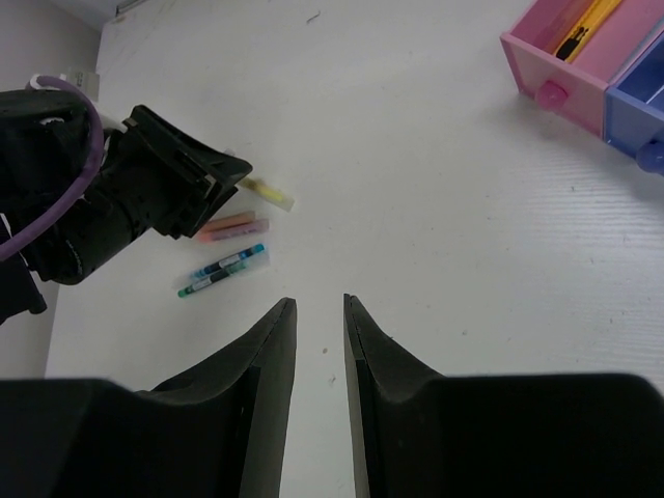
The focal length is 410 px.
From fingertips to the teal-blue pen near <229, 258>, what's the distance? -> 32.0 cm
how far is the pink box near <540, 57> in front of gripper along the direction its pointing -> 16.2 cm
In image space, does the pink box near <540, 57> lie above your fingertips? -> yes
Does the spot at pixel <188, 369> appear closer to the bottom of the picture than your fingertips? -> yes
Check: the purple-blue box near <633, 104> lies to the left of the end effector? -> no
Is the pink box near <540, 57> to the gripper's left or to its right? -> right
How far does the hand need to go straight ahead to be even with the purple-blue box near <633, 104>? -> 11.4 cm
